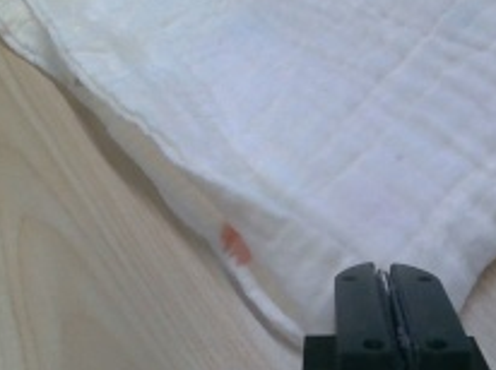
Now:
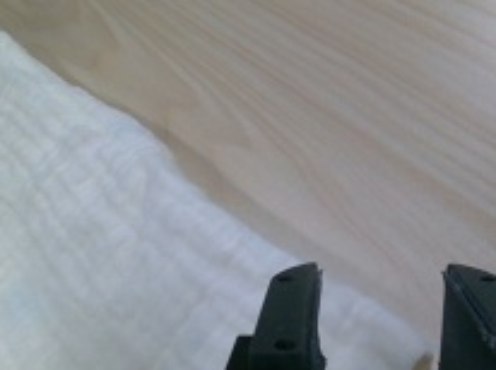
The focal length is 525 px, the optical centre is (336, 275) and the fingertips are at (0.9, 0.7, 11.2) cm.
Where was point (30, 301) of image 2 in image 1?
[257, 24]
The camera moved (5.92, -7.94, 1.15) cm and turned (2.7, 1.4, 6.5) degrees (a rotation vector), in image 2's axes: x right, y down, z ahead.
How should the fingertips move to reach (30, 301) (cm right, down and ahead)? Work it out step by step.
Same point in image 1: (257, 24)
Lens distortion: small
With the camera's turn undone = (257, 24) rotated by (-2.7, -1.4, -6.5) degrees = (219, 64)
Disparity in y = 64 - 301 = -237 px
Pixels from centre = 64 - 275 = -211 px
Depth = (focal length * move down - pixels from centre * move ahead) / disparity = (525 * (-7.94) - (-211) * 1.15) / (-237) = (-4168.5 - (-242.65)) / (-237) = -3925.85 / (-237) = 16.6 cm
Right of the camera = (x - centre x) * depth / focal length = (30 - 336) * 16.6 / 525 = -9.7 cm
Down from the camera = (y - centre y) * depth / focal length = (301 - 275) * 16.6 / 525 = 0.8 cm
From the fingertips = (right, down, depth) - fingertips = (-9.7, 0.8, 16.6) - (0.9, 0.7, 11.2) = (-10.6, 0.1, 5.4) cm
Between the fingers? no
